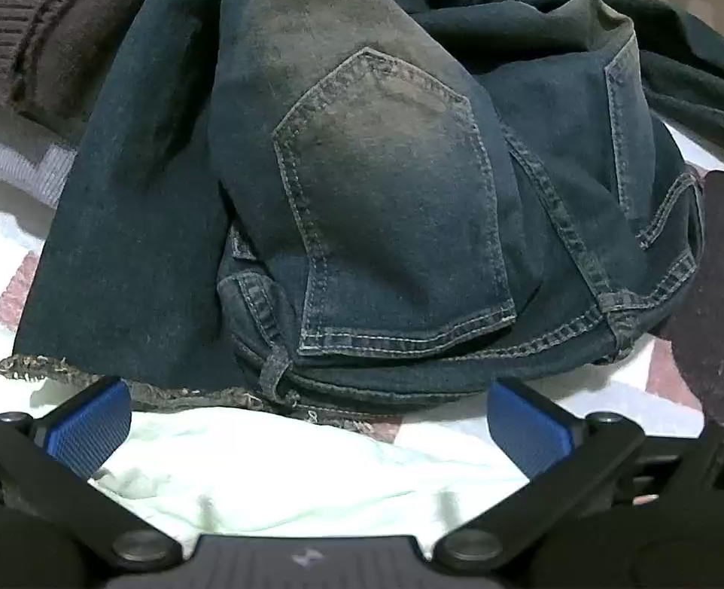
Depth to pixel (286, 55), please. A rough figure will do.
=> 25 cm.
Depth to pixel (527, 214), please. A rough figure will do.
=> 31 cm.
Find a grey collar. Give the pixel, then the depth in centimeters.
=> Can't see any grey collar.
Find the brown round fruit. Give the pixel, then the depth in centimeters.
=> No brown round fruit visible.
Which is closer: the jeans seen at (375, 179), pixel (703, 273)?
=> The jeans seen at (375, 179).
